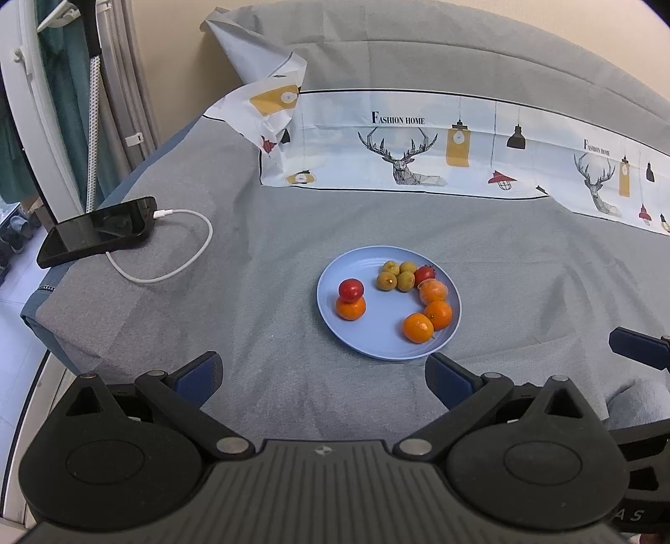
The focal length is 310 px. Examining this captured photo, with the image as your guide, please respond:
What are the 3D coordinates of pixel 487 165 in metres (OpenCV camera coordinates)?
(0.407, -0.291, 0.677)

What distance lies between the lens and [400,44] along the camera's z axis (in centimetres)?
53.9

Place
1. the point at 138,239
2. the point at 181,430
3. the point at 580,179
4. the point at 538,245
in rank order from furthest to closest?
1. the point at 580,179
2. the point at 538,245
3. the point at 138,239
4. the point at 181,430

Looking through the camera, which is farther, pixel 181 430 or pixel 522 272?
pixel 522 272

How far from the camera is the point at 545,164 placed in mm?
639

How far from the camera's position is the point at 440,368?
12.3cm

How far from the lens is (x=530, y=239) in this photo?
0.52 metres

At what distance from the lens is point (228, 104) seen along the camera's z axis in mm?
527

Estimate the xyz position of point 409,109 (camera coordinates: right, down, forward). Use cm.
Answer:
(19.2, -39.4, 62.8)

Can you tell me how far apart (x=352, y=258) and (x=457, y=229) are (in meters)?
0.23

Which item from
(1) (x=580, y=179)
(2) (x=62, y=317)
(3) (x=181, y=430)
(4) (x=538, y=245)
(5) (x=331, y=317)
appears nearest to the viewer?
(3) (x=181, y=430)

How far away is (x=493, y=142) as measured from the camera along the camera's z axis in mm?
642

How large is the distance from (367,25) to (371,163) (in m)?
0.34

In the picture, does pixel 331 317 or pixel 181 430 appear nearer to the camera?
pixel 181 430

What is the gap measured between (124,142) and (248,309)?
0.67 metres

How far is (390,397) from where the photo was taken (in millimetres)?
328

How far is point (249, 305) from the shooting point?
0.42 meters

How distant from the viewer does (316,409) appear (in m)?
0.32

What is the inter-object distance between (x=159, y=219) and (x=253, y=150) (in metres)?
0.28

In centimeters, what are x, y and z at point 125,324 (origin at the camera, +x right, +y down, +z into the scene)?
(-17.7, 4.0, 23.1)

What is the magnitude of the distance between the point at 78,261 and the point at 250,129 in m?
0.42

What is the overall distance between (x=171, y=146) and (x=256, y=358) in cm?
37.3

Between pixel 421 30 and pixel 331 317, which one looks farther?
pixel 421 30
